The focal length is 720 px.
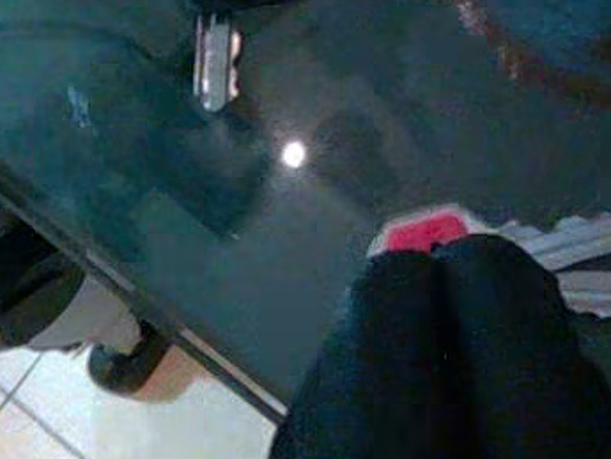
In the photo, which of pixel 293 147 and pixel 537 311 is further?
pixel 293 147

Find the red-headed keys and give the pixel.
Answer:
(551,256)

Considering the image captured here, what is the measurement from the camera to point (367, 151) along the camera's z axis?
0.129m

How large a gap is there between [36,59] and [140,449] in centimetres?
62.2

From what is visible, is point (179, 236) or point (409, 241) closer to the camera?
point (409, 241)

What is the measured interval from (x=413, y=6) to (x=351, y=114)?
0.077ft

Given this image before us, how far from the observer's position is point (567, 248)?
0.369 ft

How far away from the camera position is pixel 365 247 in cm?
12.6

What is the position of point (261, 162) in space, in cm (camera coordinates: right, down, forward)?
(-0.8, -1.3, 13.3)

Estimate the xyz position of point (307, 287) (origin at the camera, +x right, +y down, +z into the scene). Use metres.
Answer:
(0.000, 0.010, 0.128)

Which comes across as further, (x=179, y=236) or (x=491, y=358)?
(x=179, y=236)

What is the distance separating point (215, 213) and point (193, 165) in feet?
0.033

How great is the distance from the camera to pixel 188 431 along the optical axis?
0.699 m

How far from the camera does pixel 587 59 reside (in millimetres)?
122

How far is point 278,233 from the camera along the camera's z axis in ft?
0.429

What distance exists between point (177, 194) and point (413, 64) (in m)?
0.050

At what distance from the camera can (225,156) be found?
5.32 inches

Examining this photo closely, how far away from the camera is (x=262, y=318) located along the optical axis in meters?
0.129
